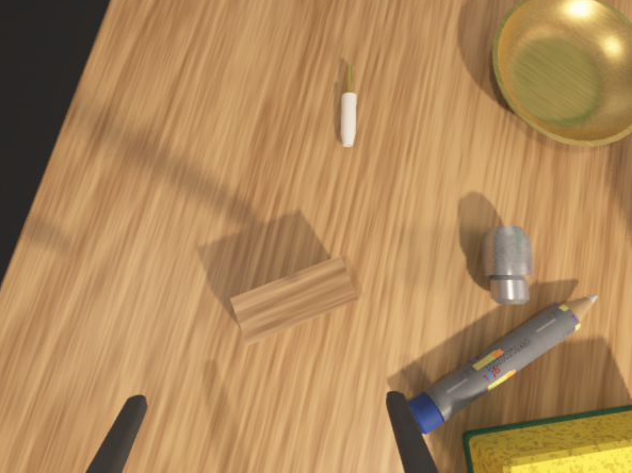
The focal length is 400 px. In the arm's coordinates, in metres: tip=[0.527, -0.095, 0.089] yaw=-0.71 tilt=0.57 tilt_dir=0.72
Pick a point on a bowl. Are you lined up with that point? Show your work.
Bowl: pixel (567, 66)
Going straight down, the gripper lands at: (263, 366)
Error right in the image ≈ 0.179 m
Error up in the image ≈ 0.163 m
Image right, in the arm's axes = (cos(yaw), sin(yaw)) = (cos(-0.71), sin(-0.71)) = (0.758, -0.652)
Image up, in the arm's axes = (-sin(yaw), cos(yaw)) = (0.652, 0.758)
Move = error right × image right + error up × image up = 0.179 × (0.758, -0.652) + 0.163 × (0.652, 0.758) = (0.242, 0.007) m
Target = tip + move = (0.527, -0.095) + (0.242, 0.007) = (0.769, -0.088) m
Distance to move = √(0.242² + 0.007²) = 0.242 m
Lined up (within 0.02 m)? 0.242 ≥ 0.02, so no
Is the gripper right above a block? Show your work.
Block: pixel (293, 299)
Going straight down, the gripper lands at: (263, 366)
Error right in the image ≈ 0.013 m
Error up in the image ≈ 0.032 m
Image right, in the arm's axes = (cos(yaw), sin(yaw)) = (cos(-0.71), sin(-0.71)) = (0.758, -0.652)
Image up, in the arm's axes = (-sin(yaw), cos(yaw)) = (0.652, 0.758)
Move = error right × image right + error up × image up = 0.013 × (0.758, -0.652) + 0.032 × (0.652, 0.758) = (0.031, 0.016) m
Target = tip + move = (0.527, -0.095) + (0.031, 0.016) = (0.558, -0.079) m
Distance to move = √(0.031² + 0.016²) = 0.035 m
Lined up (within 0.02 m)? 0.035 ≥ 0.02, so no
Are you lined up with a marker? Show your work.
Marker: pixel (498, 363)
Going straight down, the gripper lands at: (263, 366)
Error right in the image ≈ 0.112 m
Error up in the image ≈ 0.000 m
Image right, in the arm's axes = (cos(yaw), sin(yaw)) = (cos(-0.71), sin(-0.71)) = (0.758, -0.652)
Image up, in the arm's axes = (-sin(yaw), cos(yaw)) = (0.652, 0.758)
Move = error right × image right + error up × image up = 0.112 × (0.758, -0.652) + 0.000 × (0.652, 0.758) = (0.085, -0.073) m
Target = tip + move = (0.527, -0.095) + (0.085, -0.073) = (0.612, -0.168) m
Distance to move = √(0.085² + (-0.073)²) = 0.112 m
Lined up (within 0.02 m)? 0.112 ≥ 0.02, so no
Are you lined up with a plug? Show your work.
Plug: pixel (507, 263)
Going straight down, the gripper lands at: (263, 366)
Error right in the image ≈ 0.118 m
Error up in the image ≈ 0.047 m
Image right, in the arm's axes = (cos(yaw), sin(yaw)) = (cos(-0.71), sin(-0.71)) = (0.758, -0.652)
Image up, in the arm's axes = (-sin(yaw), cos(yaw)) = (0.652, 0.758)
Move = error right × image right + error up × image up = 0.118 × (0.758, -0.652) + 0.047 × (0.652, 0.758) = (0.120, -0.041) m
Target = tip + move = (0.527, -0.095) + (0.120, -0.041) = (0.647, -0.136) m
Distance to move = √(0.120² + (-0.041)²) = 0.127 m
Lined up (within 0.02 m)? 0.127 ≥ 0.02, so no
